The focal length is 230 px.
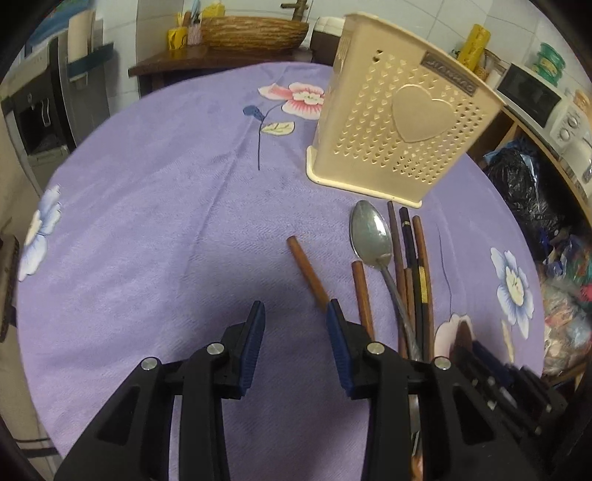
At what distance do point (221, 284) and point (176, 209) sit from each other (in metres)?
0.073

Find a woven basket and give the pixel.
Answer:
[255,31]

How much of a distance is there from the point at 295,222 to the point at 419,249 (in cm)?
11.7

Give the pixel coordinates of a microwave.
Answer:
(536, 99)

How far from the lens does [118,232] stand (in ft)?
0.439

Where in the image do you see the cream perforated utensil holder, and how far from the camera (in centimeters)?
[400, 136], 15.3 centimeters

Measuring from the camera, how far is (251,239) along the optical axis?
0.513ft

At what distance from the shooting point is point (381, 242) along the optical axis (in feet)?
0.545

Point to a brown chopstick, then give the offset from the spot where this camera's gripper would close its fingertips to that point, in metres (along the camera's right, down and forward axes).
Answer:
[309, 273], offset (0.009, -0.018, 0.019)

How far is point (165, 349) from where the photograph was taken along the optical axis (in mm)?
106

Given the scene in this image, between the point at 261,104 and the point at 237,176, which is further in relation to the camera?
the point at 261,104

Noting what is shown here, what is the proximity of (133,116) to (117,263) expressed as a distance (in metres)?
0.240

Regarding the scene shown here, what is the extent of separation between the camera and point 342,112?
142 mm

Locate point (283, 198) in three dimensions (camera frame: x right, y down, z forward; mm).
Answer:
(-10, -41, 183)

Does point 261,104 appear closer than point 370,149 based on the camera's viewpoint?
No

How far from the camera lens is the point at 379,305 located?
15.2 cm

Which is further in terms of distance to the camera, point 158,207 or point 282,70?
point 282,70

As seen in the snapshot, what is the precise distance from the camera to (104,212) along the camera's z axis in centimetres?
13.9

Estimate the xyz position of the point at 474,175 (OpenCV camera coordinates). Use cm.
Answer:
(35.3, -14.5, 33.1)

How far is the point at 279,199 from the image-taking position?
0.181m

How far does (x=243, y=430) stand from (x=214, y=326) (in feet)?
0.212
